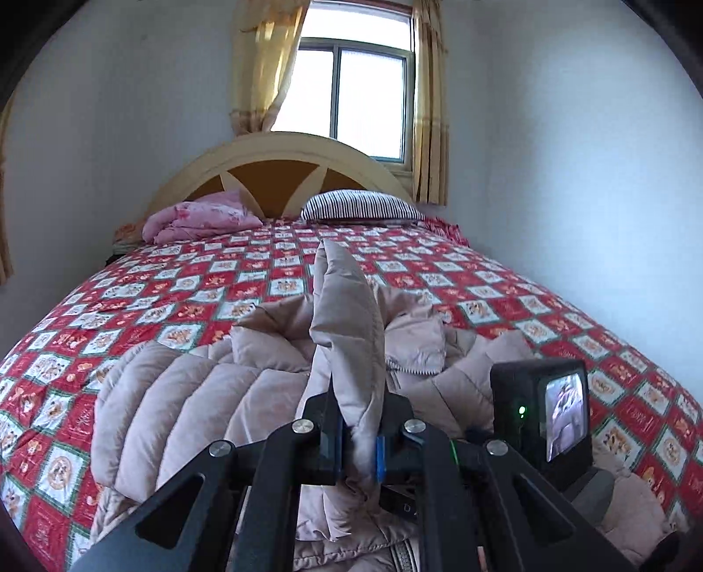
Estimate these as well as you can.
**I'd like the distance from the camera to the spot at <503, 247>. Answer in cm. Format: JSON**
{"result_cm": 167.1}

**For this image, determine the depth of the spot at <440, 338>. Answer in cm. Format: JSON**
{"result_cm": 31.3}

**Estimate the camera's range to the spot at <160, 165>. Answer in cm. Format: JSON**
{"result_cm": 118.9}

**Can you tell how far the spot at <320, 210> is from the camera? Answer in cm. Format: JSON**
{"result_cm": 118.1}

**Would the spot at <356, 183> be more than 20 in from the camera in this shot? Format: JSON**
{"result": true}

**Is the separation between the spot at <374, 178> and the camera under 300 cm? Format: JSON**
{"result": true}

